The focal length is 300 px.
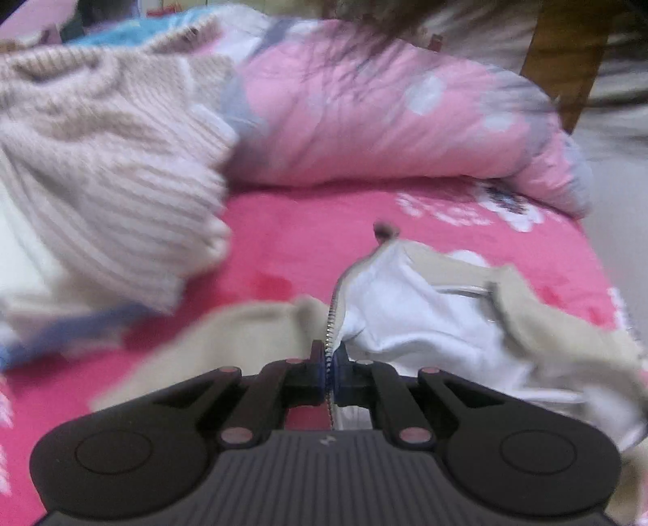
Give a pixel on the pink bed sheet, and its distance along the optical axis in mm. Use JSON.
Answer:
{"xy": [292, 243], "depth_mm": 415}

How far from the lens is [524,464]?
4.3cm

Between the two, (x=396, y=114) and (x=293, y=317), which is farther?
(x=396, y=114)

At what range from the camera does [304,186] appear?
49.6 cm

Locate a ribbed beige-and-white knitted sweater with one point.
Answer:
(101, 162)

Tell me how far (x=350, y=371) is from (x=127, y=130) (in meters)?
0.298

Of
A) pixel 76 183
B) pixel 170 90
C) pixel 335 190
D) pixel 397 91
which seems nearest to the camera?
pixel 76 183

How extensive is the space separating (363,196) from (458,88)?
27.8cm

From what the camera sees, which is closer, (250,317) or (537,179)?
(250,317)

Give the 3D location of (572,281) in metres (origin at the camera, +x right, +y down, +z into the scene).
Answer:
(0.519, 0.006, 0.486)

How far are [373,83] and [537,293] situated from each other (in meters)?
0.443

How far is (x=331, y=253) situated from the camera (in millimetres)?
412

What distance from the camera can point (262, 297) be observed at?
13.85 inches

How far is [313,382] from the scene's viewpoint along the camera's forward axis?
0.320 ft

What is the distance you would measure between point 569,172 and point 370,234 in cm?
62.6

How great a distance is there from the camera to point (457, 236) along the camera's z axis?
0.491 metres

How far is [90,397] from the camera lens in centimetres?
23.0

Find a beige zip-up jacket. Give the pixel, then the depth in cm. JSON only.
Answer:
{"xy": [243, 336], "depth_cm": 29.5}

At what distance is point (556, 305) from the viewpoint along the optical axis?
0.428 meters

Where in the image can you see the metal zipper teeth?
(331, 320)

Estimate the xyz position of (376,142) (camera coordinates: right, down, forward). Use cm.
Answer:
(7.8, -21.1, 43.5)
